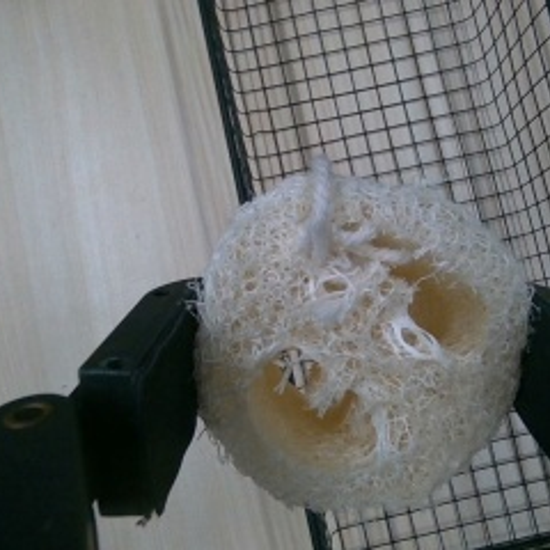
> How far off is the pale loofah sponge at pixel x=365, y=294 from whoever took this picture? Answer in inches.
2.9 inches
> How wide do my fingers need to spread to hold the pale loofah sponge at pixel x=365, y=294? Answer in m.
0.051 metres
